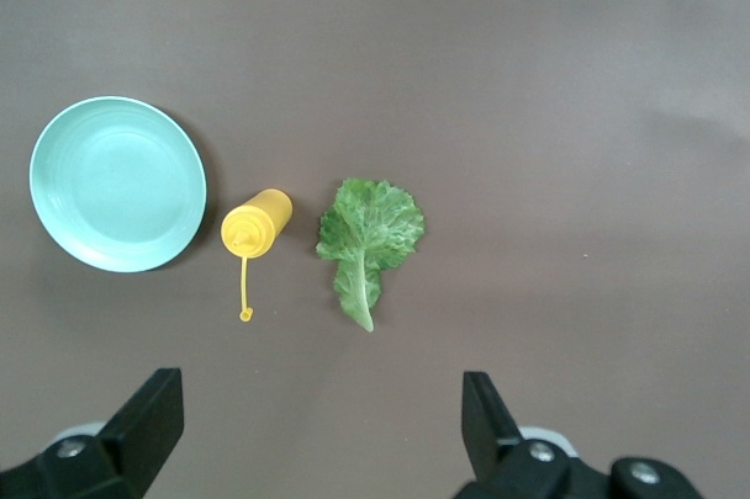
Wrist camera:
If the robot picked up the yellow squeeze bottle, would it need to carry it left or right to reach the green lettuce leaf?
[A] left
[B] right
[B]
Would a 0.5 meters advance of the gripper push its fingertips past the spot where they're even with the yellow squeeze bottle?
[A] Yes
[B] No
[A]
